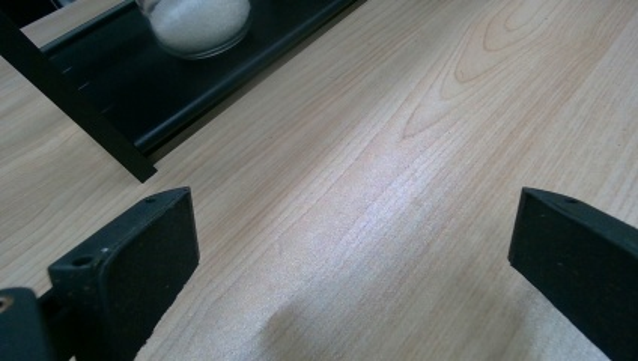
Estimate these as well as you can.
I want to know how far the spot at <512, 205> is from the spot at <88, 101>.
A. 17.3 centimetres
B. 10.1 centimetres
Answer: A
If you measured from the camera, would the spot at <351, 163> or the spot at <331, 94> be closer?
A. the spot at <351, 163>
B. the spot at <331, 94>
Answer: A
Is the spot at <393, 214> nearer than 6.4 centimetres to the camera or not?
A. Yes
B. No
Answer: B
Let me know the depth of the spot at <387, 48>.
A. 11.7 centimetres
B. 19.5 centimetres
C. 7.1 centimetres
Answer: B
